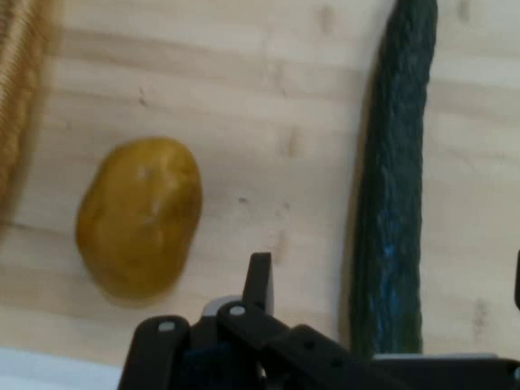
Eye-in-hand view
If someone meant to list the potato and the cucumber from left to right but mistakenly went right to left, which would they name first, the potato or the cucumber?
The cucumber.
Would a robot be mistaken if it reported that the cucumber appears left of the potato in the camera image?
Yes.
